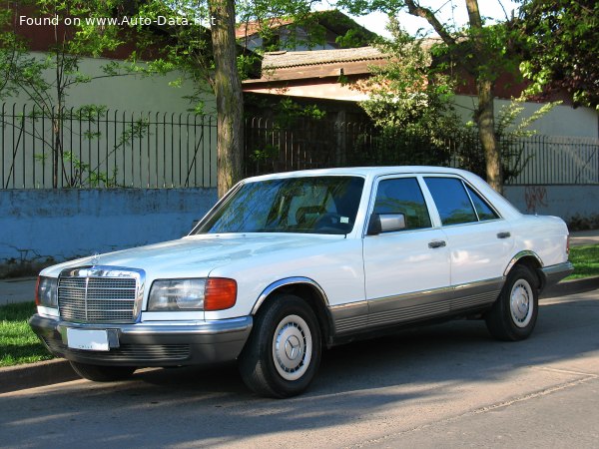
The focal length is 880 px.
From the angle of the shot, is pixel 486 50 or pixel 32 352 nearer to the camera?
pixel 32 352

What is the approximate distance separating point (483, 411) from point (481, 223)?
2.63 m

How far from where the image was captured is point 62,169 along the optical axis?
1503 cm

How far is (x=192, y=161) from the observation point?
16188 mm

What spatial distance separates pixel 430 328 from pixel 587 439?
4367 mm

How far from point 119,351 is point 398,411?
198 cm

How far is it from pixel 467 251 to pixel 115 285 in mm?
3258

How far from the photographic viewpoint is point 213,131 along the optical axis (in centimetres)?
1669

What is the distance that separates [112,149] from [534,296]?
9106 millimetres

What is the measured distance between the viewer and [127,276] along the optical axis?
615 centimetres

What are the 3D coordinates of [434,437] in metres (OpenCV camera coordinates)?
(0.82, 1.29, 5.33)

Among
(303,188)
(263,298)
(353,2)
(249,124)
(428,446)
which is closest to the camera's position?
(428,446)

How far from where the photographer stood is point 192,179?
16500 millimetres

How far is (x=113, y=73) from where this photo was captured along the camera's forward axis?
16484 millimetres

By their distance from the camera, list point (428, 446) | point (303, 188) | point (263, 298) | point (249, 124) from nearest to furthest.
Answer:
point (428, 446) → point (263, 298) → point (303, 188) → point (249, 124)

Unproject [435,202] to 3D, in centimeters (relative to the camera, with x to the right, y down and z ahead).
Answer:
(122, -20, 785)

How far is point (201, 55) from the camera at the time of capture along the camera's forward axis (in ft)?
54.8

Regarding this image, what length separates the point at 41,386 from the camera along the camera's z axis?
23.6 ft

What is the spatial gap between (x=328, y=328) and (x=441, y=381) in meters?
1.03

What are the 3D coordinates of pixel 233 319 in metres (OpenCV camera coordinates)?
(-0.45, 0.65, 5.98)

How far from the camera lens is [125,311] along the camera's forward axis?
6129 millimetres

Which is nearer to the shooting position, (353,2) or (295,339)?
(295,339)

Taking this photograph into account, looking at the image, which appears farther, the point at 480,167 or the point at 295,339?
the point at 480,167
